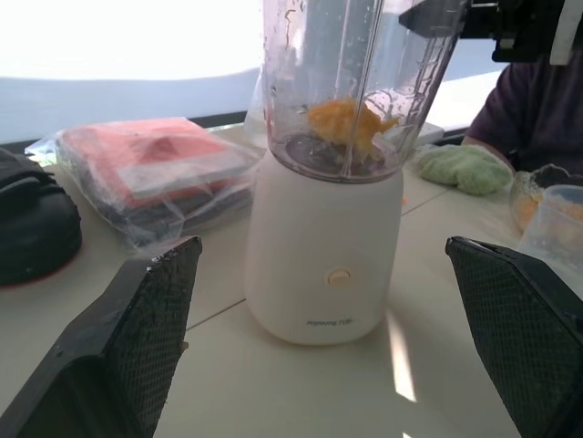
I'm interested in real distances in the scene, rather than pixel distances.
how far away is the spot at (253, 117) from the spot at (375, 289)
Approximately 41.8 cm

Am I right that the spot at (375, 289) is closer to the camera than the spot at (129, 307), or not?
No

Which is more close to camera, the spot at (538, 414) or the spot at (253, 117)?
The spot at (538, 414)

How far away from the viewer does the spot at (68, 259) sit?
Approximately 36.8 cm

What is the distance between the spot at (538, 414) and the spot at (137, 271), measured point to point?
Approximately 8.2 cm

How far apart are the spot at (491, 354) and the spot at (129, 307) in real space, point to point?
Approximately 7.8 cm

